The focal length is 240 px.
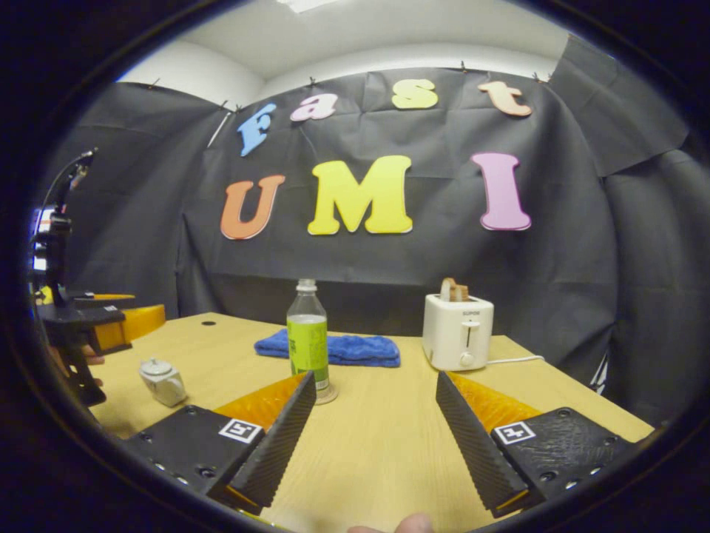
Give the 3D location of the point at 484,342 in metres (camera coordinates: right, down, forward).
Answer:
(0.255, 0.171, 0.397)

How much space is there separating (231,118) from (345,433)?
191.5 centimetres

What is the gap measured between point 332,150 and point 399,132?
27.1 centimetres

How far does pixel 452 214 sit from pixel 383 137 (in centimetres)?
44.6

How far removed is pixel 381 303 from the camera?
709mm

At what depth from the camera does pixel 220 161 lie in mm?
1080

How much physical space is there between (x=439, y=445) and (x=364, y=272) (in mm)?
580

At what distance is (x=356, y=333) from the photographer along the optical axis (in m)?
0.748

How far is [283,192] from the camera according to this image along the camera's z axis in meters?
0.875

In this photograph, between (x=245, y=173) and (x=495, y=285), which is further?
(x=245, y=173)

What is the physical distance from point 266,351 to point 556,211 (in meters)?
0.928

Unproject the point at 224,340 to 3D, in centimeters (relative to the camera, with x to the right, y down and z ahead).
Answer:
(-38.8, 23.9, 58.5)

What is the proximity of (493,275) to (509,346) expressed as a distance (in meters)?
0.239

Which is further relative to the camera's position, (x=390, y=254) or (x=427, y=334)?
(x=390, y=254)

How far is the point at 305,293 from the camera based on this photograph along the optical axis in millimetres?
354

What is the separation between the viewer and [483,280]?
613 millimetres

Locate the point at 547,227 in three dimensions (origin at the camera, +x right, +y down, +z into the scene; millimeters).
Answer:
(570, -140, 527)

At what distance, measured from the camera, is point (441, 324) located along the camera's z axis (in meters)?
0.434

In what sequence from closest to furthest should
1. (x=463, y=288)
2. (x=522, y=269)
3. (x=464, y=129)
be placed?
(x=463, y=288), (x=522, y=269), (x=464, y=129)

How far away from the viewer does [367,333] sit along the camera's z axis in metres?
0.736

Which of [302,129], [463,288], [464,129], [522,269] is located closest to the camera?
[463,288]

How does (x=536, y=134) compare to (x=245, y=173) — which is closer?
(x=536, y=134)

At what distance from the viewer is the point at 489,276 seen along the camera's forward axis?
1.988 ft
